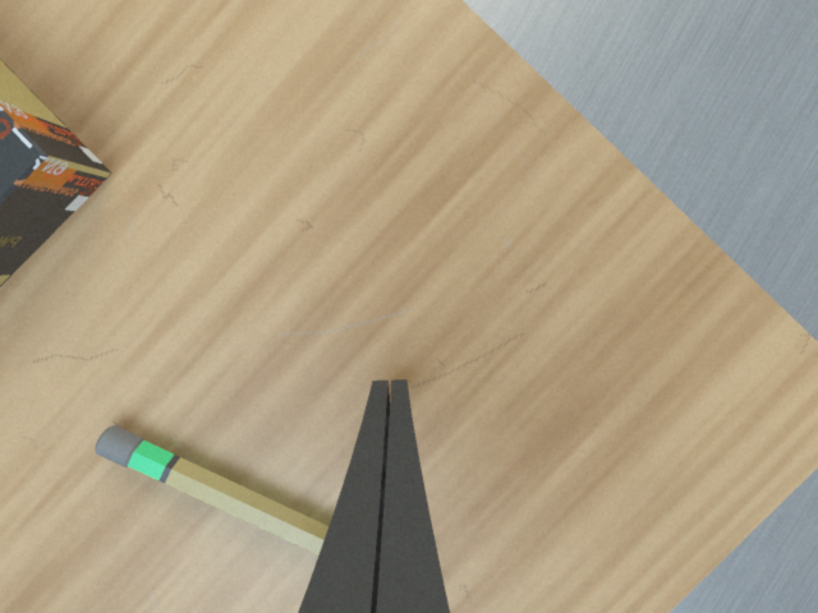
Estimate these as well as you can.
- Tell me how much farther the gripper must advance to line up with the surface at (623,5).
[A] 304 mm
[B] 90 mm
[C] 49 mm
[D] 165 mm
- C
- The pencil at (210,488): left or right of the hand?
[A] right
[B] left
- B
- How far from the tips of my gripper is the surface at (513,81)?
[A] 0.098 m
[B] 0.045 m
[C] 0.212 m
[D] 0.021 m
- A
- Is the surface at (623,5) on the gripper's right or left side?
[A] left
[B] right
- B
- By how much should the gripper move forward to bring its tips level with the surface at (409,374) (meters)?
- 0.007 m
